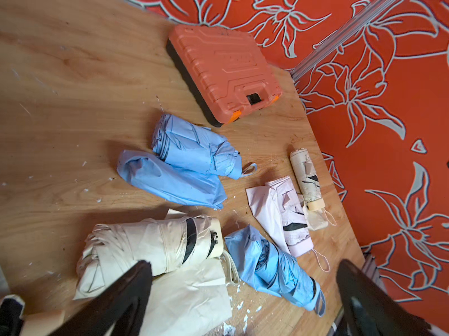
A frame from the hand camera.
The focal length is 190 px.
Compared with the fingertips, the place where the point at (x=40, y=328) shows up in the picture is lower.
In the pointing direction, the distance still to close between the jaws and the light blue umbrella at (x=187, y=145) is 206 mm.
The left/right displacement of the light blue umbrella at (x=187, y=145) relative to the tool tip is 86 mm left.
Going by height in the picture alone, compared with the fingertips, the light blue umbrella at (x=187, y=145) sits higher.
